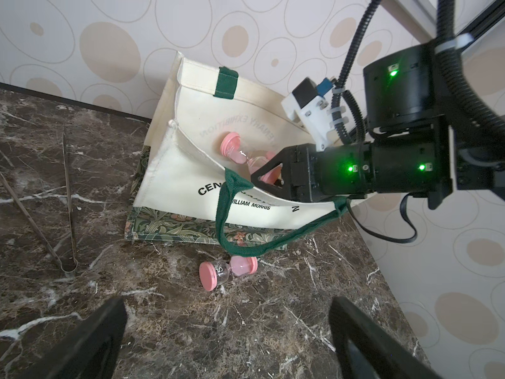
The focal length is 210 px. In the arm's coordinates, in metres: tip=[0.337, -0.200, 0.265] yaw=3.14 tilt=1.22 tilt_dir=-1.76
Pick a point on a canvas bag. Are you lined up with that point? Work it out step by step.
Canvas bag: at (211, 103)
Spot straight below the gripper: (133, 356)
Offset right in the picture: about 0.008 m
Offset up in the picture: about 0.270 m
Picture right, in the arm's axes = (cos(yaw), sin(yaw)) = (cos(3.14), sin(3.14)) = (-1.000, 0.002)
Picture up, in the arm's axes = (-sin(yaw), cos(yaw)) = (-0.002, -1.000)
Move = offset right * picture right + offset up * picture up = 0.008 * (-1.000, 0.002) + 0.270 * (-0.002, -1.000) = (-0.009, -0.270) m
Goal = tip + move = (0.337, -0.200) + (-0.009, -0.270) = (0.328, -0.470) m
Distance to move = sqrt((-0.009)^2 + (-0.270)^2) = 0.270 m
Lined up (within 0.02 m)? 0.270 >= 0.02, so no
